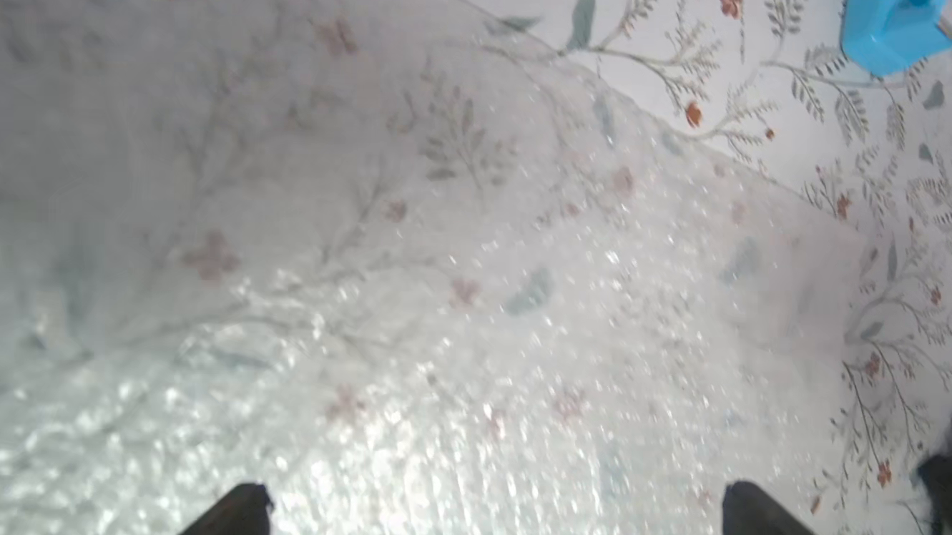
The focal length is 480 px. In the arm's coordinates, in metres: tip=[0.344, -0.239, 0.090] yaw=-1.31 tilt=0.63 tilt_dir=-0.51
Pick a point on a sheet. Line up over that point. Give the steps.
Sheet: at (373, 366)
Where the gripper would land: (410, 382)
Offset right in the picture ≈ -0.012 m
Offset up in the picture ≈ 0.007 m
Picture right, in the arm's axes = (cos(yaw), sin(yaw)) = (cos(-1.31), sin(-1.31)) = (0.258, -0.966)
Picture up, in the arm's axes = (-sin(yaw), cos(yaw)) = (0.966, 0.258)
Move = offset right × picture right + offset up × picture up = -0.012 × (0.258, -0.966) + 0.007 × (0.966, 0.258) = (0.004, 0.013) m
Goal = tip + move = (0.344, -0.239) + (0.004, 0.013) = (0.348, -0.226) m
Length of the move = √(0.004² + 0.013²) = 0.014 m
Lined up already (within 0.02 m)? 0.014 < 0.02, so yes
